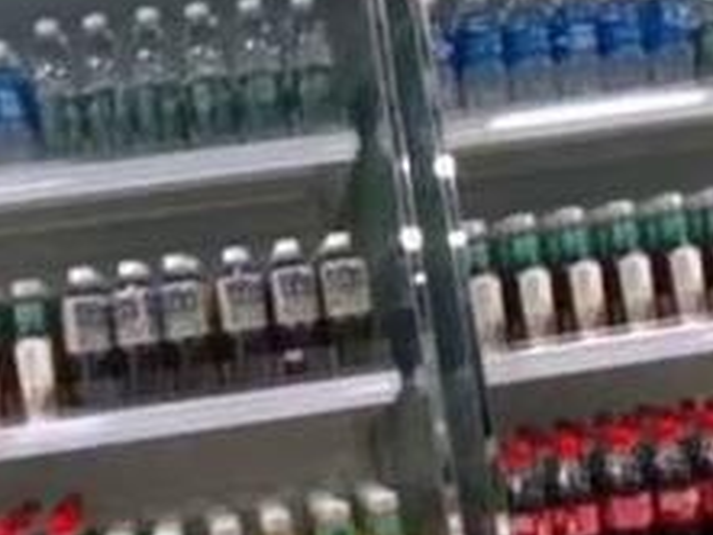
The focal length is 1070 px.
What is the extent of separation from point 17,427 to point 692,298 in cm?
95.2

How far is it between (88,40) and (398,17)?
0.451 m

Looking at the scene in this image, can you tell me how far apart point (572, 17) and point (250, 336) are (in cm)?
66.8

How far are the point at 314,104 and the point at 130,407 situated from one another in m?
0.497

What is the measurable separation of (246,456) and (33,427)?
0.436m

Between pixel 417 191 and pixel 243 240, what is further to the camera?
pixel 243 240

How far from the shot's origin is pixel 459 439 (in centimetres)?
132.7

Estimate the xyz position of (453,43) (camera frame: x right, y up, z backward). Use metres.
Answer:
(0.137, 0.322, -1.587)

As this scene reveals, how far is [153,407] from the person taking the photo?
137.1 centimetres

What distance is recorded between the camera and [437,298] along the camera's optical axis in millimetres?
1359

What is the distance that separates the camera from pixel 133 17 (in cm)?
153.9

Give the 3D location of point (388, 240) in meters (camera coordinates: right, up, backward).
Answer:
(0.040, 0.034, -1.413)

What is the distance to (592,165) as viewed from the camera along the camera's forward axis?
1778mm

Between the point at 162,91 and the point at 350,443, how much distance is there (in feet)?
2.093

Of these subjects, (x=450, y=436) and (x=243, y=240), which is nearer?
(x=450, y=436)

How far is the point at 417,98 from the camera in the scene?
1.394 metres

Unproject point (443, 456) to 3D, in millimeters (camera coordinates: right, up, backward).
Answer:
(106, -236, -1320)

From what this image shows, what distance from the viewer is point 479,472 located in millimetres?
1312

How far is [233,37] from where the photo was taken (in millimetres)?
1537

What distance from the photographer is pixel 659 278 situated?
1556 mm
